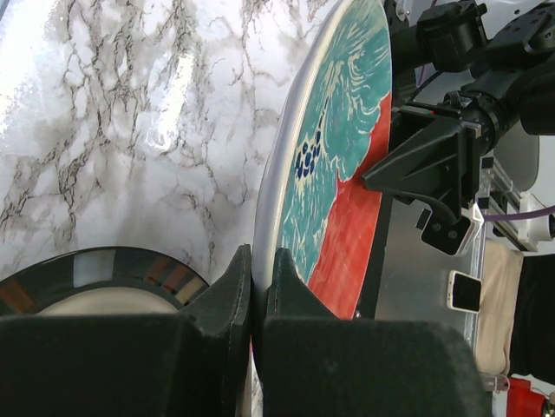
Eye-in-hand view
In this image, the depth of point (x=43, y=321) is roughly 0.034 metres.
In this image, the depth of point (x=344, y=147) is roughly 0.222 metres.
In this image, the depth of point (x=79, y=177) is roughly 0.260 metres.
